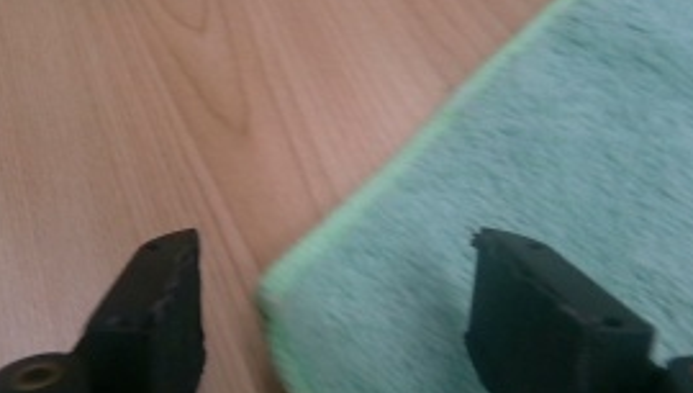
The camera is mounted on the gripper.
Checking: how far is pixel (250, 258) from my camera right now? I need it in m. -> I'd say 0.134 meters.
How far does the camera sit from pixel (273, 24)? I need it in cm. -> 16.8 centimeters or so.
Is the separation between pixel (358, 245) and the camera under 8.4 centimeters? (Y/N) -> N
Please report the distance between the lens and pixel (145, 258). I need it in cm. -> I'd say 8.5 centimeters.
